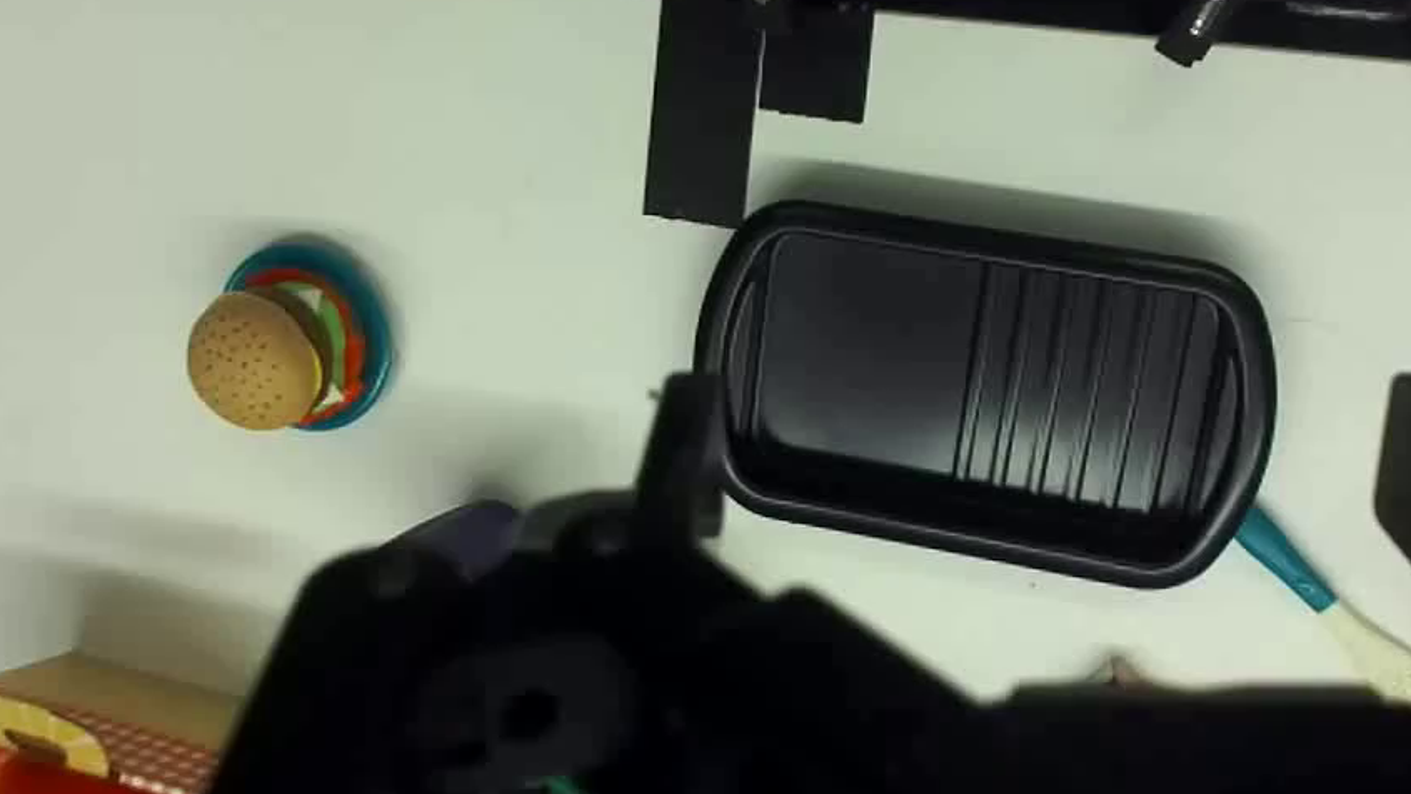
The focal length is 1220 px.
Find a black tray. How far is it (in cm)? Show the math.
Pixel: (1001, 386)
Edge pixels: (697, 349), (1270, 440)
Span in pixels = √((1270 − 697)² + (440 − 349)²) = 580 px
True span ≈ 26.0 cm
Depth = focal length × true span ÷ span in pixels = 1220 × 26.0 ÷ 580 = 54.7 cm
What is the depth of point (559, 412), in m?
0.632
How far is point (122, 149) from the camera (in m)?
0.651
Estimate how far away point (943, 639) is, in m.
0.610
